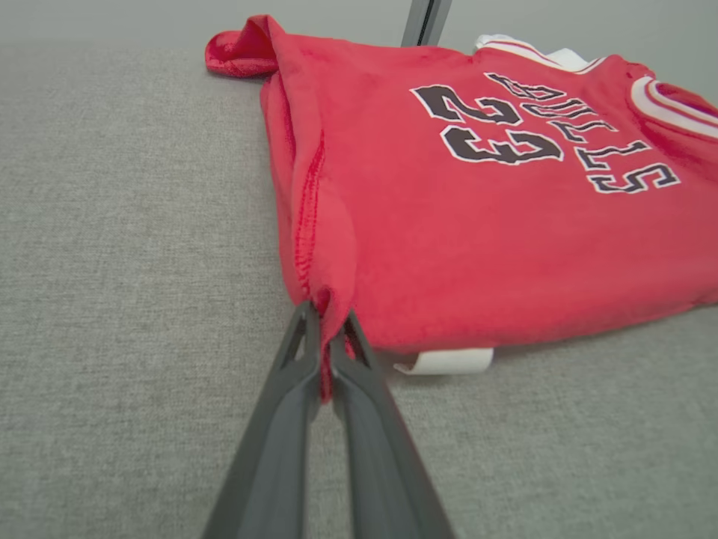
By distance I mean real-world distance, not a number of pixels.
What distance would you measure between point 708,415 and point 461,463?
0.407ft

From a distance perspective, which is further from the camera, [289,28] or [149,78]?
[289,28]

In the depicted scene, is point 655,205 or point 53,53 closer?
point 655,205

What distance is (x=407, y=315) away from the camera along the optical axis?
144mm

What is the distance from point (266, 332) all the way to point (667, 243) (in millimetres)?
229

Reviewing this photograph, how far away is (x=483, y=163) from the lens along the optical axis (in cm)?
22.7

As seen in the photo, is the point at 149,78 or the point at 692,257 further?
the point at 149,78

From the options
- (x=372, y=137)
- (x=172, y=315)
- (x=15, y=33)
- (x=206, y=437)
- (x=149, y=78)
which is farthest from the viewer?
(x=15, y=33)

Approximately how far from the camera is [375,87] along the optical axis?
0.861ft

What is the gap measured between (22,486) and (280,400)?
0.331 ft

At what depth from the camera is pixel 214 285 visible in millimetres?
150

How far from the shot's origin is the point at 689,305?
0.198 m

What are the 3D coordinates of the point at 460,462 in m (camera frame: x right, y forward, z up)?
(0.036, 0.130, -0.070)

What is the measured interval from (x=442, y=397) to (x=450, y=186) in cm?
11.6

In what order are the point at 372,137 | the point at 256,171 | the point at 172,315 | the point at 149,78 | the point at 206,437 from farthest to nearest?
the point at 149,78
the point at 372,137
the point at 256,171
the point at 172,315
the point at 206,437

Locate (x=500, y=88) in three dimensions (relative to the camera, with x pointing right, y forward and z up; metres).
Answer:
(0.114, 0.305, 0.145)

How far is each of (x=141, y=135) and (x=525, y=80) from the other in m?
0.310

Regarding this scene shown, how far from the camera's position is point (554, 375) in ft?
0.513

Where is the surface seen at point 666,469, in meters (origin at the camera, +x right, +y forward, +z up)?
(0.124, 0.145, -0.080)

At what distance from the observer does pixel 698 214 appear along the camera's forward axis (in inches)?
9.61

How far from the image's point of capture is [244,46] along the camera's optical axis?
10.22 inches

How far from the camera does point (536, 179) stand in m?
0.228

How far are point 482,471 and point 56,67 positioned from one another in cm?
37.0
